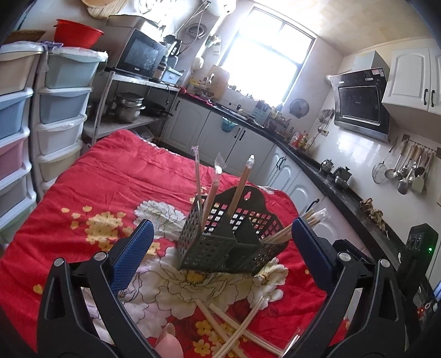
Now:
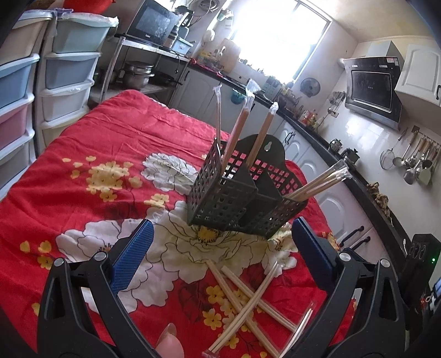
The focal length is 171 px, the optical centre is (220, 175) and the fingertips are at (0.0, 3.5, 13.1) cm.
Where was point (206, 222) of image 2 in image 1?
[194, 266]
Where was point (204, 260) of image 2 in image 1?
[193, 299]
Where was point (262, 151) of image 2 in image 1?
[242, 201]
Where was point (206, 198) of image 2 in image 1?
[191, 249]
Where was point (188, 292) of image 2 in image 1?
[180, 326]
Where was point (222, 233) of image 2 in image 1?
[209, 275]
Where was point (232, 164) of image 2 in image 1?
[215, 214]
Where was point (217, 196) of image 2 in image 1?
[201, 247]
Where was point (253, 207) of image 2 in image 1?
[236, 253]
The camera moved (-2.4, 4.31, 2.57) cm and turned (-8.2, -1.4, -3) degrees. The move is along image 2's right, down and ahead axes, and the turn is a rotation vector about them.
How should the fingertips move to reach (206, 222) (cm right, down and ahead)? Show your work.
In image 1: (194, 266)
Lens distortion: too large to triangulate
Depth ≈ 24.9 cm
Right of the camera ≈ -2.0 cm
Down from the camera ≈ 7.1 cm
From the fingertips = (right, down, depth) − fingertips = (-2.0, 7.1, 24.9) − (0.0, 3.5, 13.1) = (-2.0, 3.6, 11.8) cm
Is that point where the fingertips would close? no
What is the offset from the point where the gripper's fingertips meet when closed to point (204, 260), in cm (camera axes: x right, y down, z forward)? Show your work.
In image 1: (193, 299)
Lens distortion: too large to triangulate
Depth ≈ 21.3 cm
Right of the camera ≈ -2.1 cm
Down from the camera ≈ 11.7 cm
From the fingertips = (right, down, depth) − fingertips = (-2.1, 11.7, 21.3) − (0.0, 3.5, 13.1) = (-2.1, 8.2, 8.2) cm
Is that point where the fingertips would close? no
